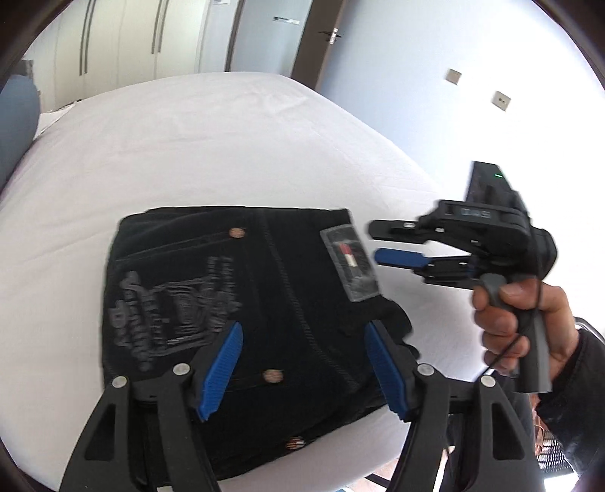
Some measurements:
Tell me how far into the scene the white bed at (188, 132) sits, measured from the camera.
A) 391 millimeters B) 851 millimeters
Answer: A)
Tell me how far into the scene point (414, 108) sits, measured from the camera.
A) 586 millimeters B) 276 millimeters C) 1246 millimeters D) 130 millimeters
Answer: C)
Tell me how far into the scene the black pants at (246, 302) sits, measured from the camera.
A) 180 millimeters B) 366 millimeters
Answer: A)
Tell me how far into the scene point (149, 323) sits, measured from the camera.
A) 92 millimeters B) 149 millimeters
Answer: B)
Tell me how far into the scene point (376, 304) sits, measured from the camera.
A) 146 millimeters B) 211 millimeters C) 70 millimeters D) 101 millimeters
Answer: B)
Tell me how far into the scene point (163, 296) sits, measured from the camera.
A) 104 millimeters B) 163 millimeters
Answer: B)
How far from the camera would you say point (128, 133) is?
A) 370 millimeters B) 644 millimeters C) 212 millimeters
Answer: A)
